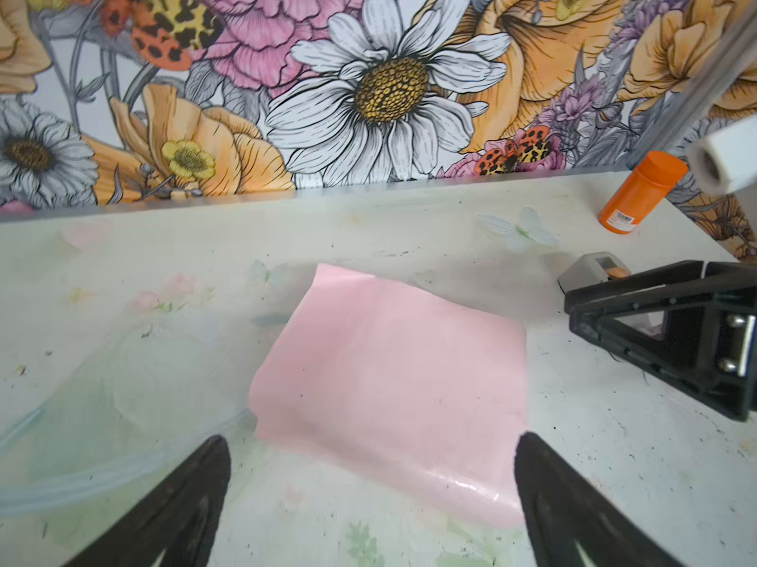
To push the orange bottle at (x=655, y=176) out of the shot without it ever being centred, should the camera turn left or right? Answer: Left.
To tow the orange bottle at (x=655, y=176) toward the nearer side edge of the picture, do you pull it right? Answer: Yes.
